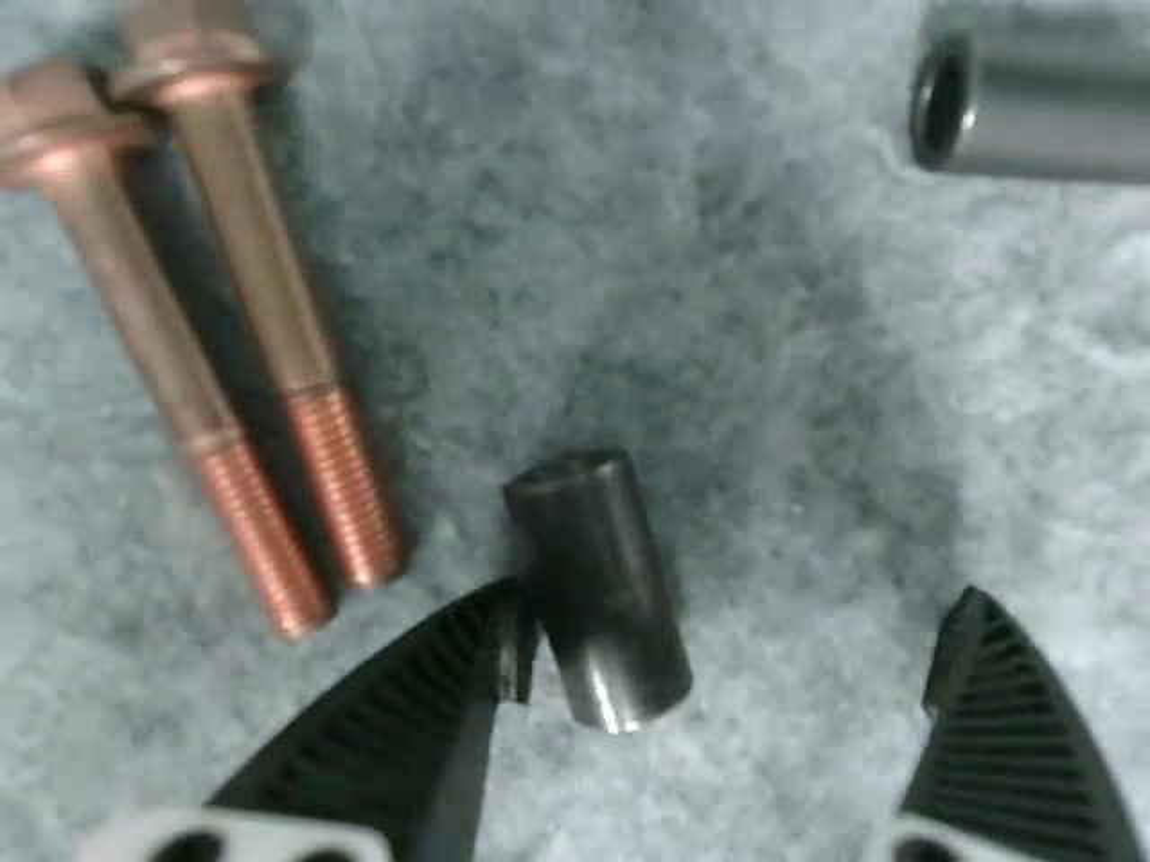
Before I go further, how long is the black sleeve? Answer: 3.8 cm
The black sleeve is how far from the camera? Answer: 10.8 cm
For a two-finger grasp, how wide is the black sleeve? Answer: 1.9 cm
